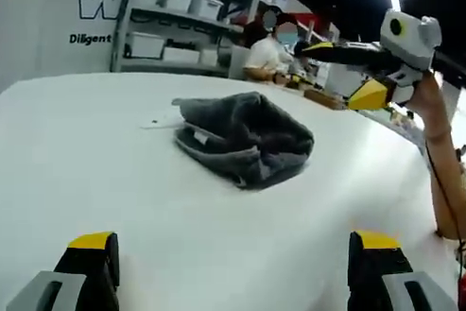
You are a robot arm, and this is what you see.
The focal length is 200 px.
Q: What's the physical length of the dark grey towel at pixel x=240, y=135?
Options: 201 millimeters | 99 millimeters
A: 201 millimeters
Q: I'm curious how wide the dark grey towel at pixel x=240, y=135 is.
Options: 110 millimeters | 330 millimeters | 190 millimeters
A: 110 millimeters
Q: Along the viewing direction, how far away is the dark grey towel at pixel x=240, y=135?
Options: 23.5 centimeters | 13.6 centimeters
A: 23.5 centimeters
